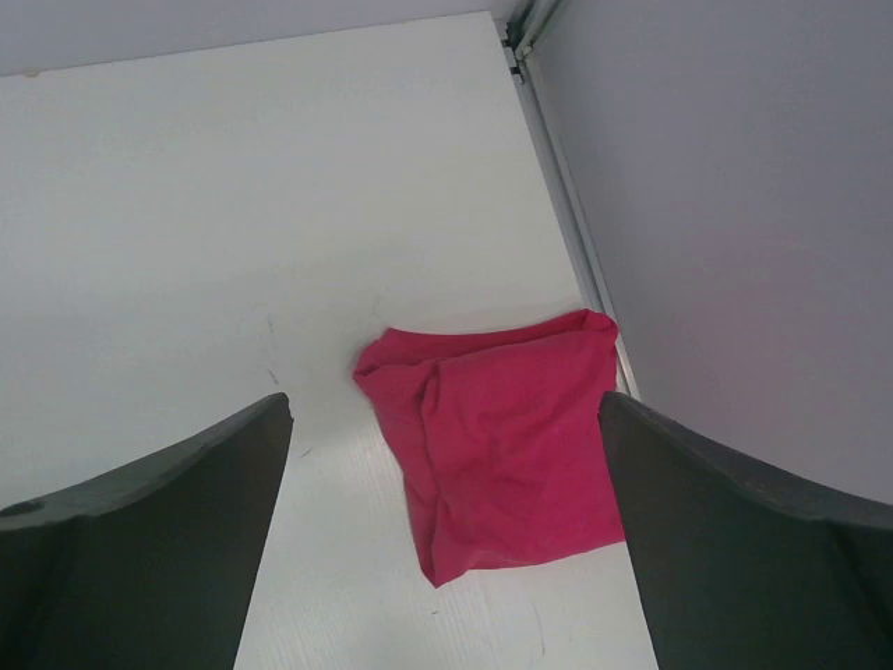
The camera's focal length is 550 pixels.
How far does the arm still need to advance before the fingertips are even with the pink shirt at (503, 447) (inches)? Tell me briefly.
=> Looks like 5.4 in.
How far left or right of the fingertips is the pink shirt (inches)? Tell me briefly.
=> Should be 1.8 in to the right.
